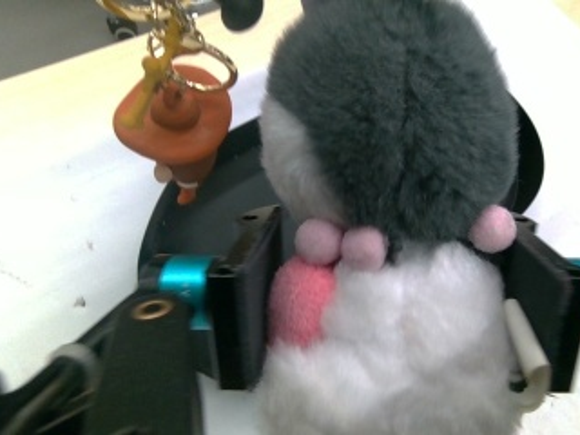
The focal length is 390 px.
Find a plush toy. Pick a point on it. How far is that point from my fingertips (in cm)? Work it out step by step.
Where the fingertips would meet: pixel (376, 243), depth ≈ 11.4 cm
Plush toy: pixel (388, 124), depth ≈ 7.2 cm
Ahead = object depth − fingertip depth = 7.2 − 11.4 = -4.2 cm
Right of the fingertips ≈ -0.1 cm
Down from the fingertips ≈ -2.4 cm
Total distance = √(ahead² + right² + down²) = √((-4.2)² + (-0.1)² + (-2.4)²) = 4.8 cm
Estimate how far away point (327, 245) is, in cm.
8.1
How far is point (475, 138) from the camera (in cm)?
7.5
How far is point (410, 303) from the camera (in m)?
0.077
